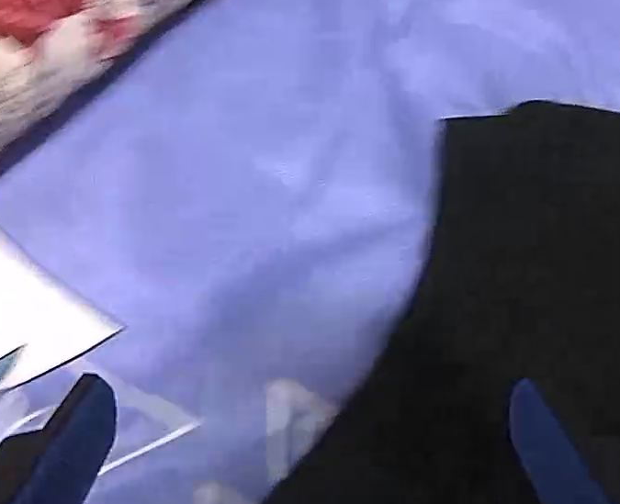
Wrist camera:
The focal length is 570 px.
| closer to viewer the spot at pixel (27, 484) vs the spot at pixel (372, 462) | the spot at pixel (27, 484) |
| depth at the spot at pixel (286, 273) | 248mm |
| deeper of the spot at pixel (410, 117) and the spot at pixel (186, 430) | the spot at pixel (410, 117) |
